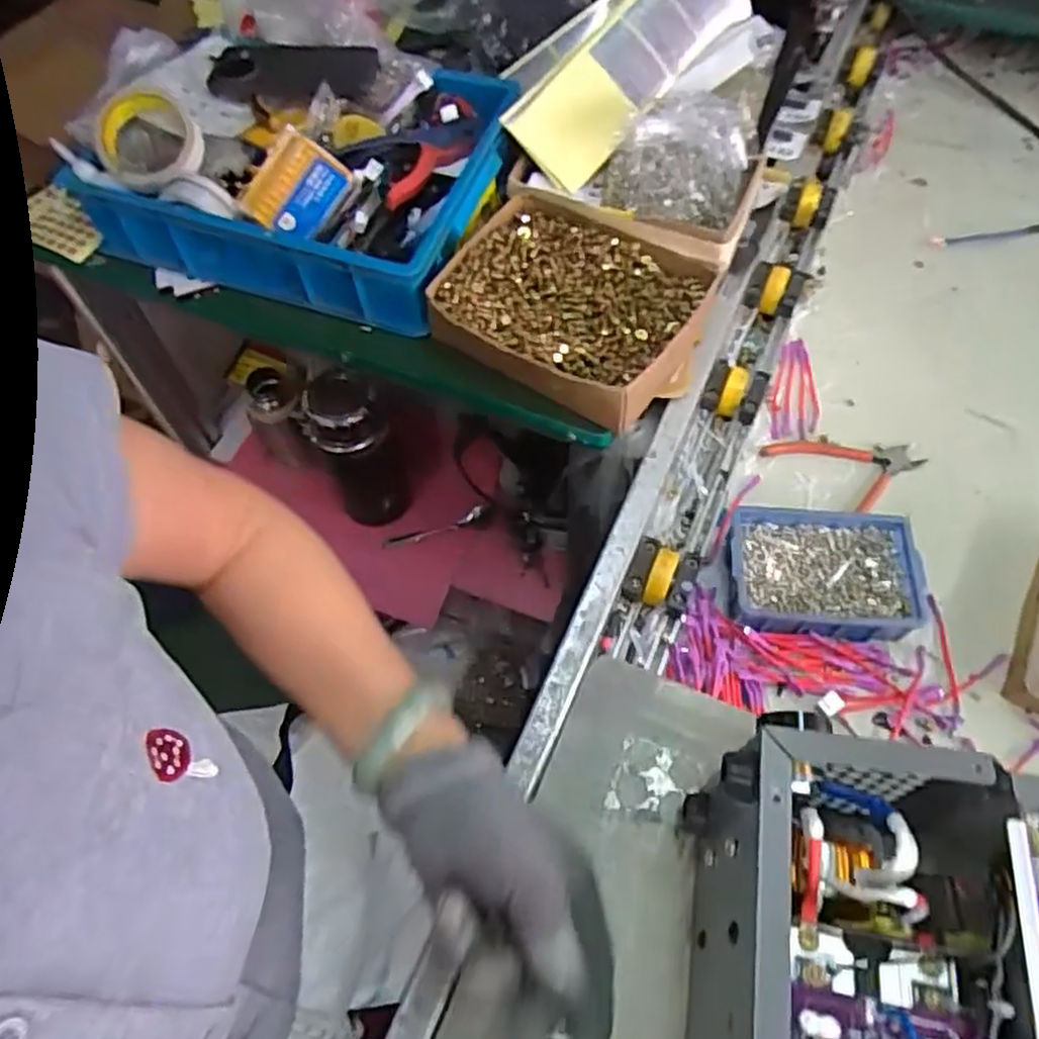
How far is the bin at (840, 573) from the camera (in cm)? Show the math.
Edges: (728, 570), (927, 584)
Real span ~ 16.5 cm
Span in pixels = sqrt((927 - 728)**2 + (584 - 570)**2) = 199 px
Focal length ~ 750 px
Distance = focal length * real span / span in pixels = 750 * 16.5 / 199 = 62.2 cm
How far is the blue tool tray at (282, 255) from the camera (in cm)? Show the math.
Edges: (58, 170), (438, 270)
Real span ~ 38.8 cm
Span in pixels = sqrt((438 - 58)**2 + (270 - 170)**2) = 393 px
Distance = focal length * real span / span in pixels = 750 * 38.8 / 393 = 74.0 cm
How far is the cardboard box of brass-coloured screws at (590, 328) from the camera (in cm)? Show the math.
Edges: (460, 248), (689, 362)
Real span ~ 22.9 cm
Span in pixels = sqrt((689 - 460)**2 + (362 - 248)**2) = 256 px
Distance = focal length * real span / span in pixels = 750 * 22.9 / 256 = 67.1 cm
